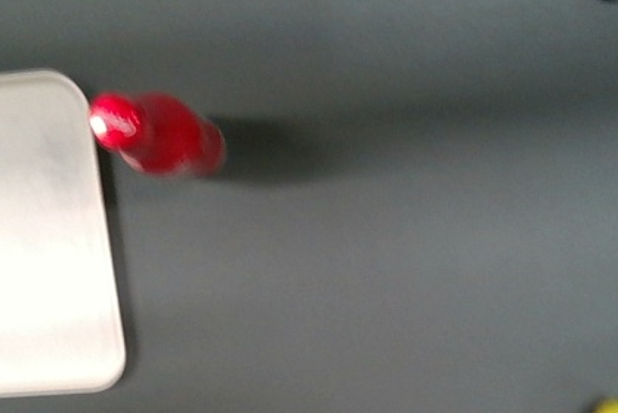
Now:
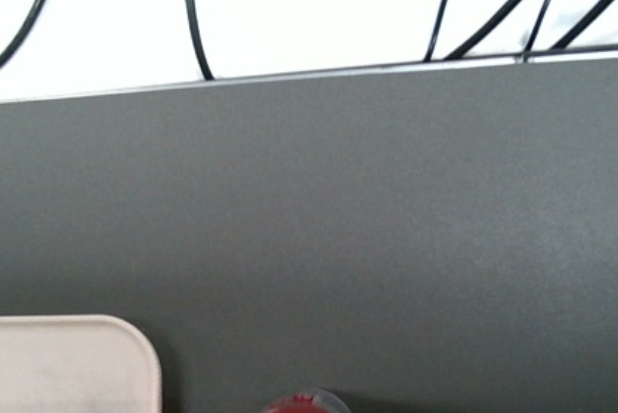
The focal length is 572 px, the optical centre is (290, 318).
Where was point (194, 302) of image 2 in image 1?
[107, 59]
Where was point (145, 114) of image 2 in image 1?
out of view
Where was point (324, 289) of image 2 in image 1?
[195, 44]
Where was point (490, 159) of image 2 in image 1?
out of view
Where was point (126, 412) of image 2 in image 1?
[71, 141]
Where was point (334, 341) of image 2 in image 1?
[204, 80]
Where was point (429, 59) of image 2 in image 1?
out of view
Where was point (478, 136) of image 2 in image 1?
out of view
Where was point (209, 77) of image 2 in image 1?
out of view
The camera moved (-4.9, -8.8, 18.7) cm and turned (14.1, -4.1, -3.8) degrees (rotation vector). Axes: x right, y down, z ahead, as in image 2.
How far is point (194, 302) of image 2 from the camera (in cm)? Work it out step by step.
In image 1: (107, 59)
Lens distortion: small
Corrected for the turn = (107, 59) rotated by (-14.1, 4.1, 3.8) degrees = (175, 209)
Shift in y = 209 - 302 = -93 px
Pixels from centre = 209 - 318 = -109 px
Depth = (focal length · move down - pixels from centre · move ahead) / shift = (572 · (-8.8) - (-109) · 18.7) / (-93) = (-5033.6 - (-2038.3)) / (-93) = -2995.3 / (-93) = 32.2 cm
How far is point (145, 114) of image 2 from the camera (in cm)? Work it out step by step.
In image 1: out of view, so can't triangulate
Depth by eye ≈ 31.9 cm
